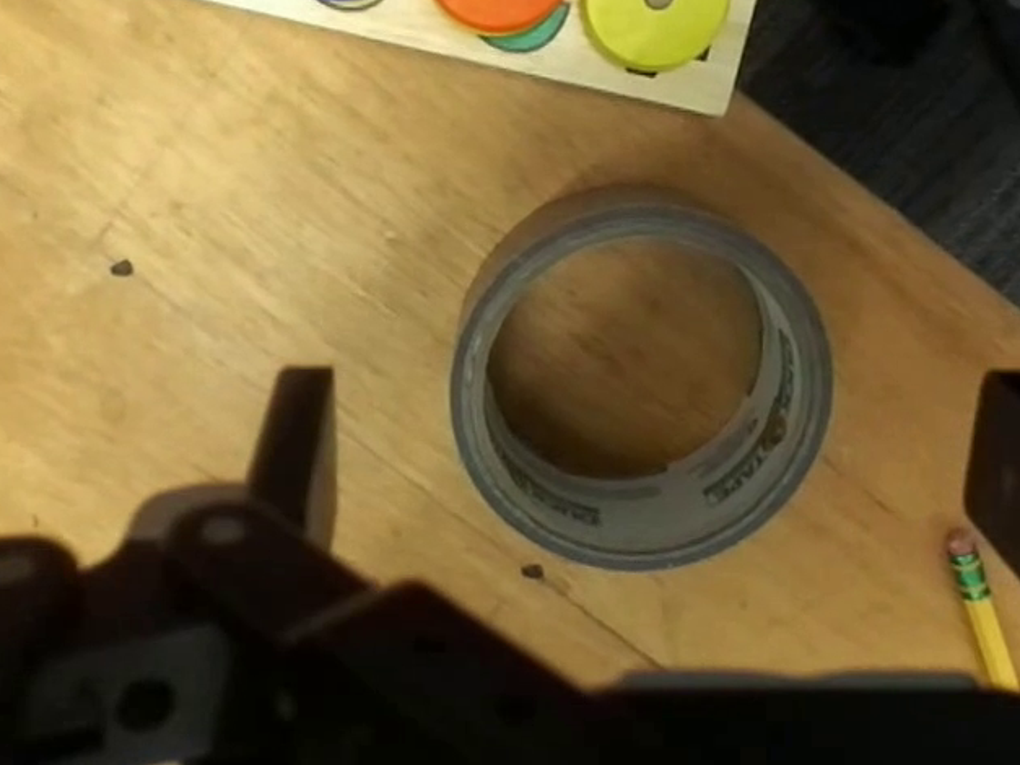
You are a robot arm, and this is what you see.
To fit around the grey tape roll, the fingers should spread 91 millimeters.
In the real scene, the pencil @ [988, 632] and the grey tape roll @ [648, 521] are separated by 111 millimeters, point to point.
